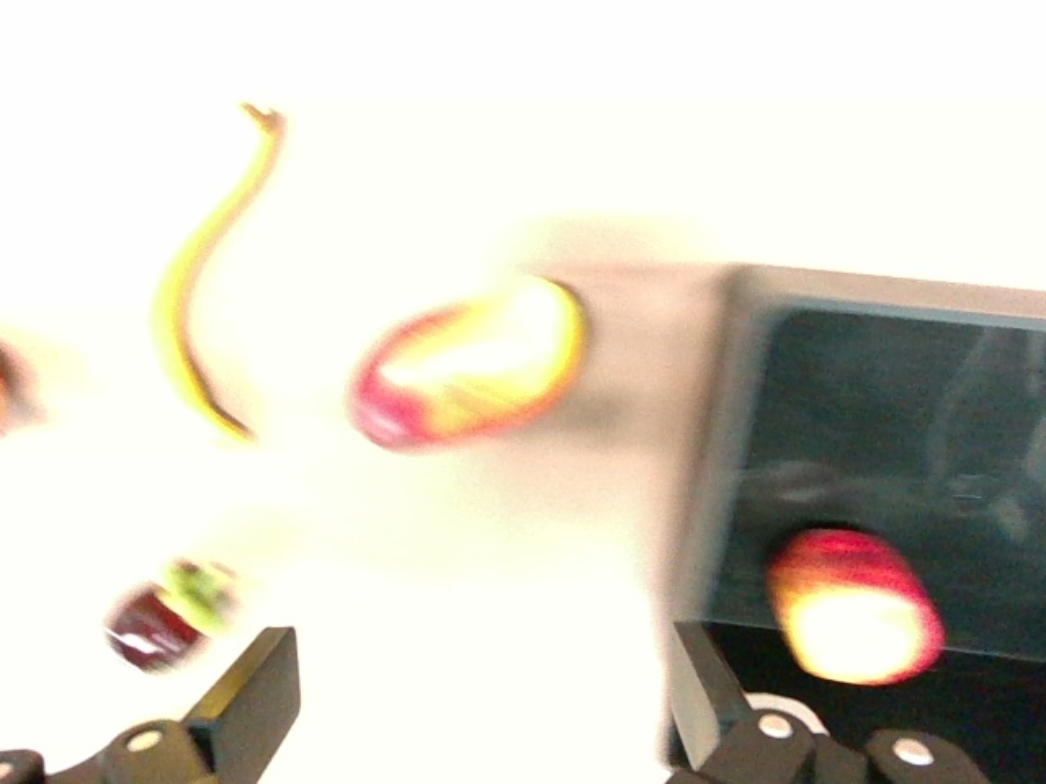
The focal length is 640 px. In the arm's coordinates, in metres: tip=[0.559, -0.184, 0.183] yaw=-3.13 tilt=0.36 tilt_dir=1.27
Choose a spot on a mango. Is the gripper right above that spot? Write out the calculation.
Mango: at (469, 361)
Going straight down, the gripper lands at: (539, 401)
Offset right in the picture ≈ -0.031 m
Offset up in the picture ≈ 0.022 m
Picture right, in the arm's axes = (cos(yaw), sin(yaw)) = (cos(-3.13), sin(-3.13)) = (-1.000, -0.012)
Picture up, in the arm's axes = (-sin(yaw), cos(yaw)) = (0.012, -1.000)
Move = offset right × picture right + offset up × picture up = -0.031 × (-1.000, -0.012) + 0.022 × (0.012, -1.000) = (0.031, -0.022) m
New position = tip + move = (0.559, -0.184) + (0.031, -0.022) = (0.590, -0.206) m
Distance to move = √(0.031² + (-0.022)²) = 0.038 m
Lined up (within 0.02 m)? 0.038 ≥ 0.02, so no
